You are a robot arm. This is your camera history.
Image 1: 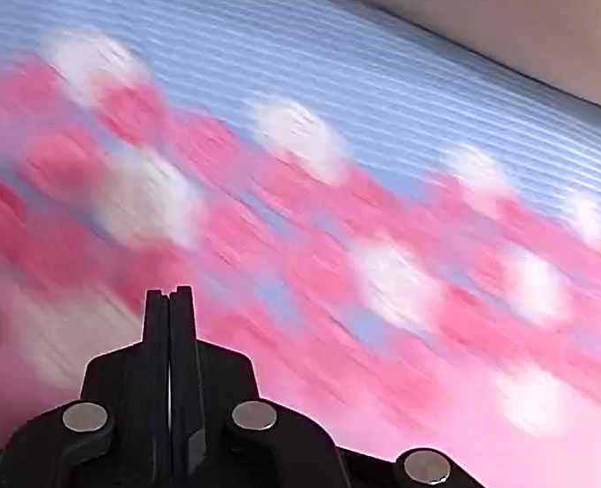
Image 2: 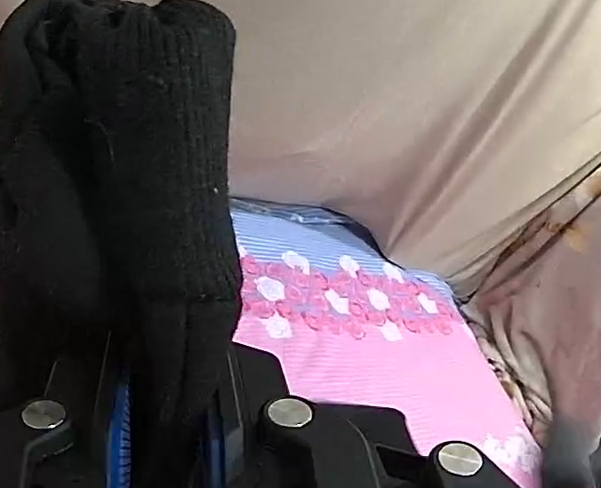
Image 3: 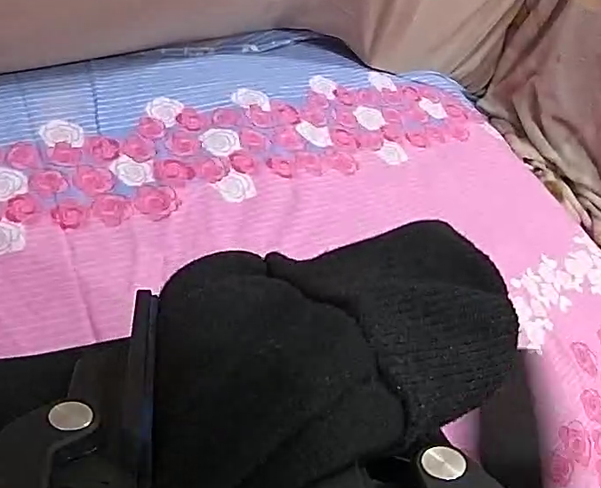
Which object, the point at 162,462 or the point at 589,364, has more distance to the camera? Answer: point at 589,364
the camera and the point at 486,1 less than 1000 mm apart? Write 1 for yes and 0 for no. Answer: 1
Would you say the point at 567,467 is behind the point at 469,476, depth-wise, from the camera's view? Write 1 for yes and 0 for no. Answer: 1
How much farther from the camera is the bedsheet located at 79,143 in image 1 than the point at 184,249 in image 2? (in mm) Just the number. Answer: 97
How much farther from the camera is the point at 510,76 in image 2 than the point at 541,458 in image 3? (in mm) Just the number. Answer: 256
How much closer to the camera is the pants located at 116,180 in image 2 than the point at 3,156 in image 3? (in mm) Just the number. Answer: 314
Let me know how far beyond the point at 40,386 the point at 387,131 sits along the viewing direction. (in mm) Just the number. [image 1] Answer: 106
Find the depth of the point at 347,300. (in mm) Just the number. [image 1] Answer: 205
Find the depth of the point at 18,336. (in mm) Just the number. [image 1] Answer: 148
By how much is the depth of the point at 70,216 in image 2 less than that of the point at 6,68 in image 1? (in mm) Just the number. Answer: 92
